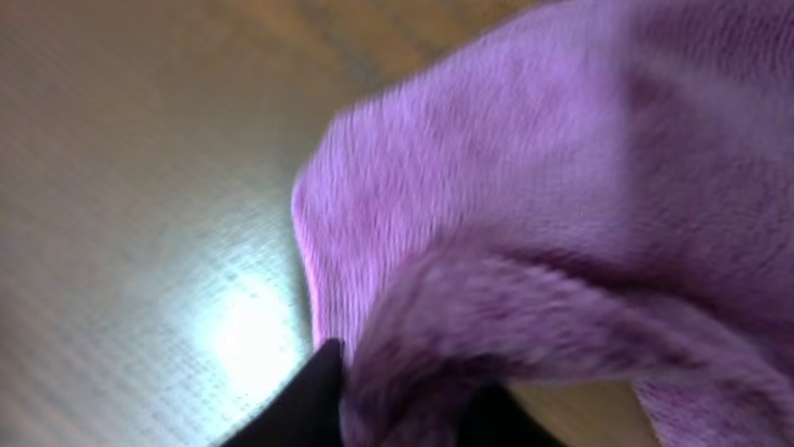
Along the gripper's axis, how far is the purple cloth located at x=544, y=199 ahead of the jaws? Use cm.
about 3.6 centimetres
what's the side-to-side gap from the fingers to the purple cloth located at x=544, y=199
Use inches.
1.7 inches to the right
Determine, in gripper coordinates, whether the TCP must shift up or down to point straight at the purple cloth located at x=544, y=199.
up
